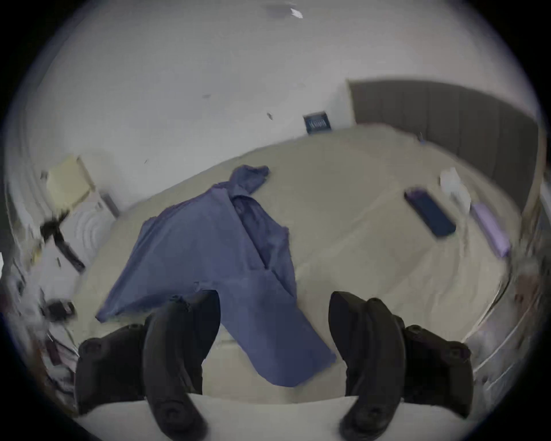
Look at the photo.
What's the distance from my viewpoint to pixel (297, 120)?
973 mm.

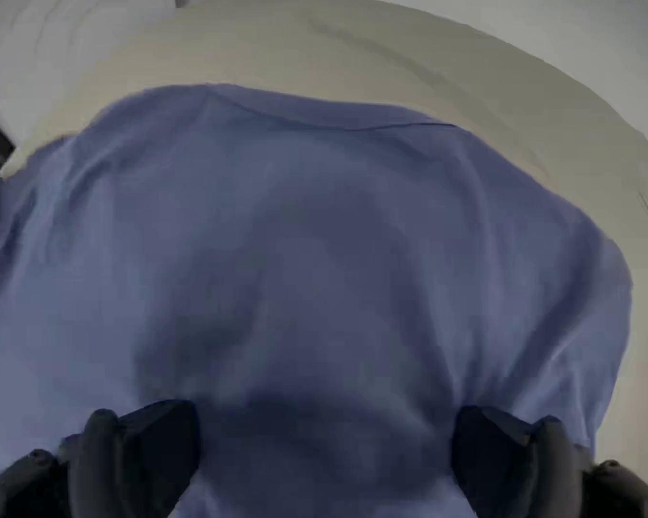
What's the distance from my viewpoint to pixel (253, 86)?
174 mm.

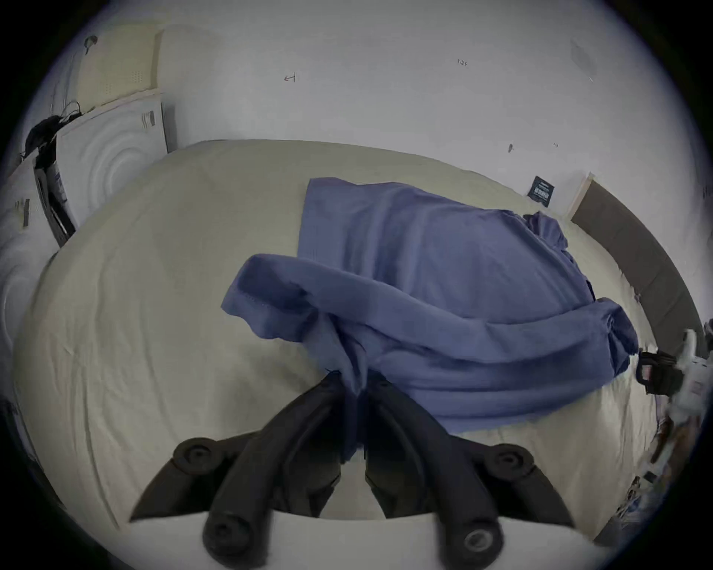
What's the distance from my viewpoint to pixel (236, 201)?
273 mm.

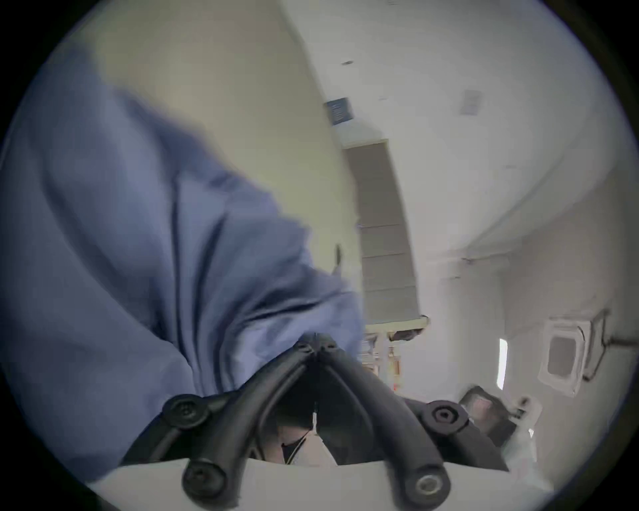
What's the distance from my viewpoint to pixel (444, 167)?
1376 mm.

